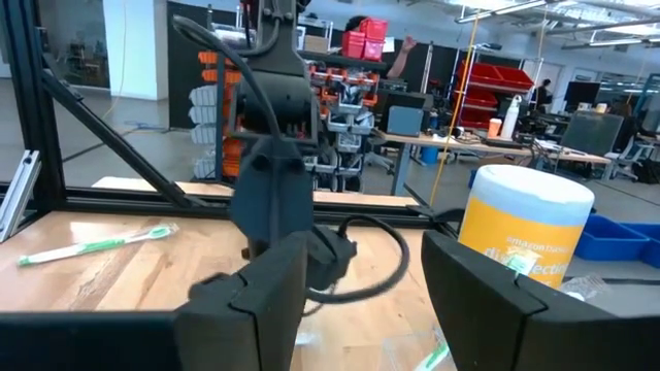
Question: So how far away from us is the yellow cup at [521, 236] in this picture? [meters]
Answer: 0.304 meters

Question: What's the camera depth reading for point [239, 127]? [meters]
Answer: 0.279 meters

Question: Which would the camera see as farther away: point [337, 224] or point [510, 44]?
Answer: point [510, 44]

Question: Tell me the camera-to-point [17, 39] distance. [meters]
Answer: 0.478 meters

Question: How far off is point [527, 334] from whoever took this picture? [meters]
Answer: 0.057 meters

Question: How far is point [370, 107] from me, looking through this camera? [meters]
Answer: 2.238 meters

